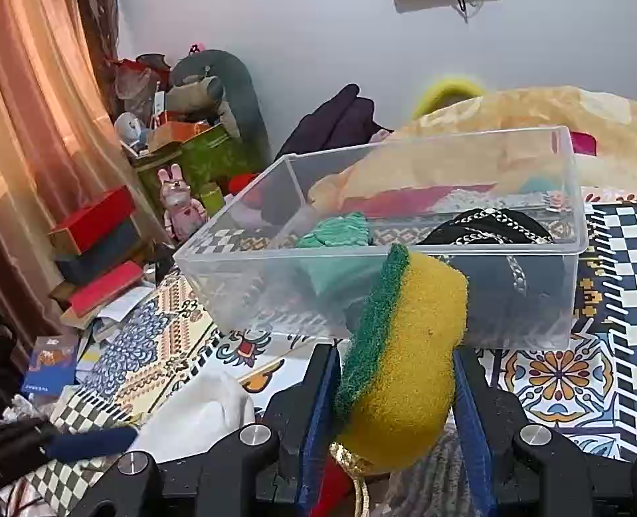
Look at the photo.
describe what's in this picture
A gripper holds a yellow and green sponge in front of a clear plastic bin with a few items in it, on a patterned cloth in a cluttered room.

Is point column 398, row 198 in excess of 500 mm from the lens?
no

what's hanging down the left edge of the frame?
an orange-brown curtain

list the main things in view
sponge, clear bin, pink rabbit figure, boxes, curtain, patterned cloth

